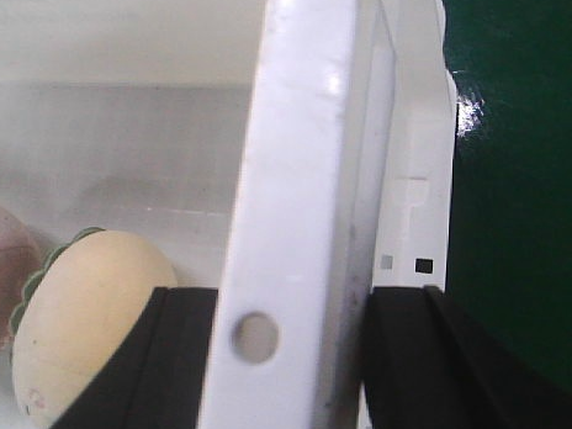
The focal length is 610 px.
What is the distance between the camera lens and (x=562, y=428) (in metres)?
0.070

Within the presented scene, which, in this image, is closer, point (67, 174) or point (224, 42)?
point (224, 42)

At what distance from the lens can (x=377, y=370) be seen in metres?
0.094

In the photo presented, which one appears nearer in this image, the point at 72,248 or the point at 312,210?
the point at 312,210

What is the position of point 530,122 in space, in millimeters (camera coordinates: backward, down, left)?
(-338, -51, -137)

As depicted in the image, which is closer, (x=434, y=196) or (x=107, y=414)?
(x=107, y=414)

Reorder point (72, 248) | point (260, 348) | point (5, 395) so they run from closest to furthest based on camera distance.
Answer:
point (260, 348)
point (72, 248)
point (5, 395)

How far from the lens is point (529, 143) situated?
33.5 centimetres

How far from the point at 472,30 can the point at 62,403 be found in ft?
0.956

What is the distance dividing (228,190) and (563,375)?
0.642 feet

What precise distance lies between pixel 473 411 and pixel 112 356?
0.160 feet

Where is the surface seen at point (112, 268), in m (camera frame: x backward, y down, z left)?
(-0.270, 0.023, 0.075)

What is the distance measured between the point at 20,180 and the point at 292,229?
1.177 feet

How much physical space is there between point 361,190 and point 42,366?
0.201 meters

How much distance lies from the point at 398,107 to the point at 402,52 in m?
0.046

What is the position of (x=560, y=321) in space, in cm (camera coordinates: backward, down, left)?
(-30.3, 5.2, -13.4)

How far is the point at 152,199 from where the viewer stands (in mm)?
361

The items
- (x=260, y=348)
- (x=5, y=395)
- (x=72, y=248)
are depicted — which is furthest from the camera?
(x=5, y=395)

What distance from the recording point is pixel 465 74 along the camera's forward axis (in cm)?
35.0

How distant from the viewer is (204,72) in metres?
0.350

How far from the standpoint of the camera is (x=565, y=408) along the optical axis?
0.243ft

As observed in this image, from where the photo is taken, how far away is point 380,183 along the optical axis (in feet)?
0.440

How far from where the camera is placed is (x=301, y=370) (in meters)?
0.072
